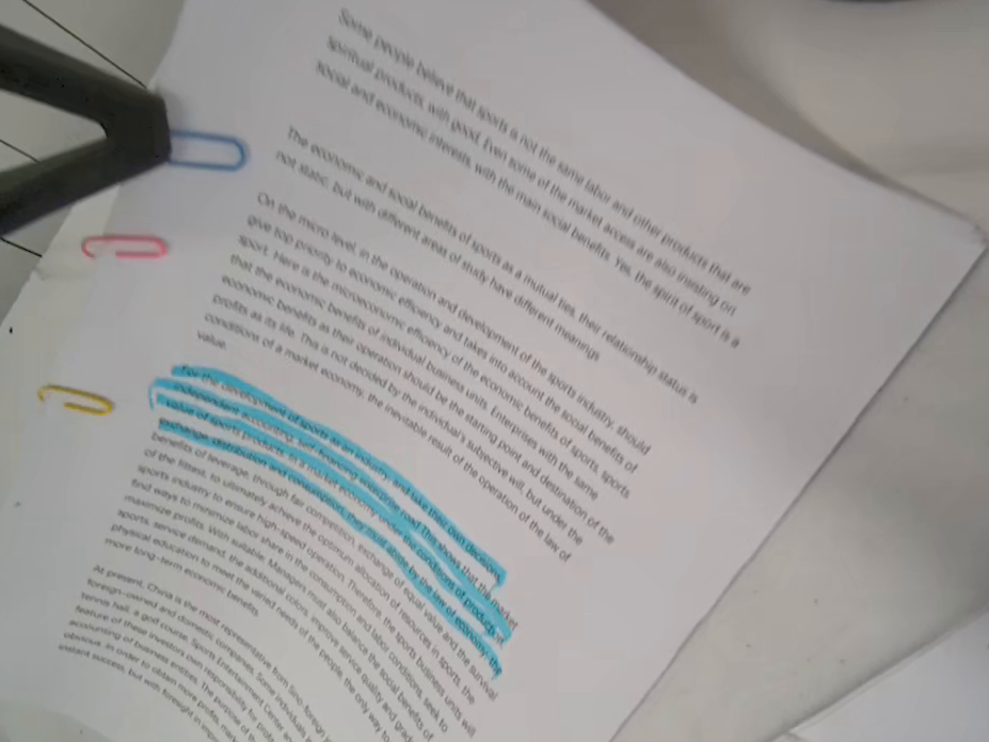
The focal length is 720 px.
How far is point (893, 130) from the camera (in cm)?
19.9
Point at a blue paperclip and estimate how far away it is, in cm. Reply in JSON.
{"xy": [209, 137], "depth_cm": 19.7}
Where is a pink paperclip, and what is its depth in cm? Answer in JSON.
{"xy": [153, 248], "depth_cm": 21.1}
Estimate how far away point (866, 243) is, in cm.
19.5
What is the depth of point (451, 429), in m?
0.231
